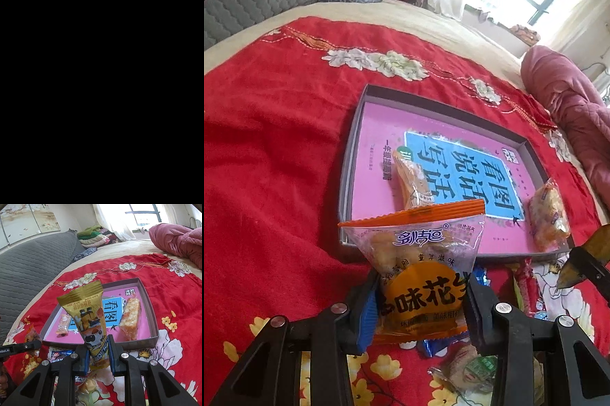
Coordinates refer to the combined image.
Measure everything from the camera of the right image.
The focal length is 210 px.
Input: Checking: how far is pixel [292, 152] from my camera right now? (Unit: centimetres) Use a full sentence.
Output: Pixel [292, 152] appears at a camera distance of 19.0 centimetres.
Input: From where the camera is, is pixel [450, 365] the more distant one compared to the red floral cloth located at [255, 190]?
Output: No.
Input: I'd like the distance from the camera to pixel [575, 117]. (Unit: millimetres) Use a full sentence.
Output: The camera is separated from pixel [575, 117] by 567 millimetres.
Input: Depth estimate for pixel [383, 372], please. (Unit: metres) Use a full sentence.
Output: The distance between the lens and pixel [383, 372] is 0.117 metres.
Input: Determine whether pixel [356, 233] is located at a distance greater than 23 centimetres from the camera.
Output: No.
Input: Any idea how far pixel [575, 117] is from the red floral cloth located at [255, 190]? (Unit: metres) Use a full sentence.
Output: The 3D distance between pixel [575, 117] and the red floral cloth located at [255, 190] comes to 0.921 metres.
